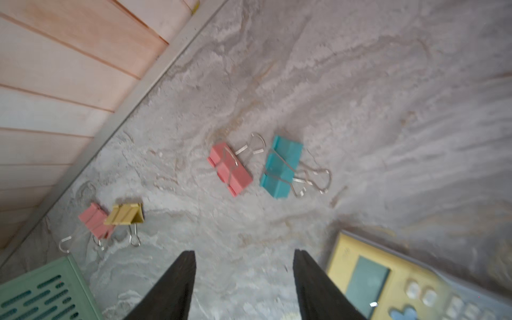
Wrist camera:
How far ahead of your fingertips is the pink clip at [232, 172], counting only the way the gripper faces?
Answer: 0.092 meters
Advance the TCP 0.2 meters along its approach direction: would it remain short of the yellow clip at [127, 214]?
Answer: no
left or right for the pink clip at [232, 172]
Answer: left
